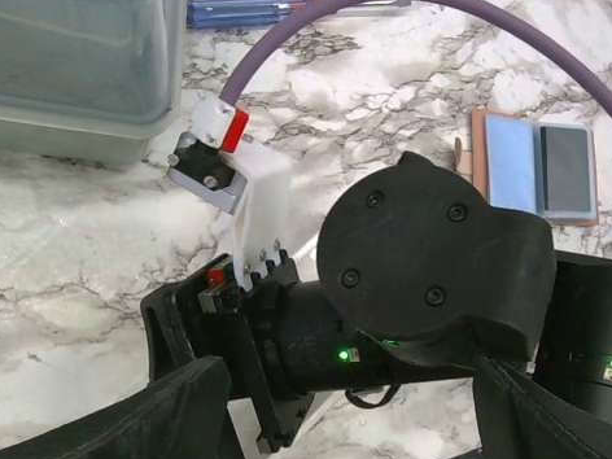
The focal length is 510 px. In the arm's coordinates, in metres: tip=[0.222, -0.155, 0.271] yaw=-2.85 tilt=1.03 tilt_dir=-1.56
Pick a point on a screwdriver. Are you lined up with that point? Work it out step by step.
Screwdriver: pixel (234, 11)
Spot straight below the gripper: (271, 363)
Offset right in the picture ~ -0.003 m
Offset up in the picture ~ 0.263 m
Picture right, in the arm's axes = (cos(yaw), sin(yaw)) = (cos(-2.85), sin(-2.85)) = (-0.958, -0.287)
Picture up, in the arm's axes = (-sin(yaw), cos(yaw)) = (0.287, -0.958)
Move = offset right * picture right + offset up * picture up = -0.003 * (-0.958, -0.287) + 0.263 * (0.287, -0.958) = (0.078, -0.251) m
New position = tip + move = (0.222, -0.155) + (0.078, -0.251) = (0.300, -0.406) m
Distance to move = sqrt(0.078**2 + (-0.251)**2) = 0.263 m
Lined up (within 0.02 m)? 0.263 >= 0.02, so no
